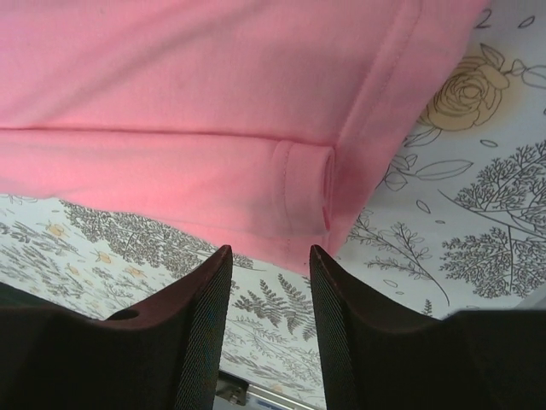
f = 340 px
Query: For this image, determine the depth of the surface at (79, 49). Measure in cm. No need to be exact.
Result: approximately 15 cm
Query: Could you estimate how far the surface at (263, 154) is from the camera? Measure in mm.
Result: approximately 145 mm
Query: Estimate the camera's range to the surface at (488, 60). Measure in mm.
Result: approximately 103 mm
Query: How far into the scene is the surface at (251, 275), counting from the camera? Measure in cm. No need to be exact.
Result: approximately 23 cm
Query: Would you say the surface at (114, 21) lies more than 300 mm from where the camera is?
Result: no
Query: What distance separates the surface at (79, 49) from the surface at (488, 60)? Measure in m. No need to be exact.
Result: approximately 0.16 m
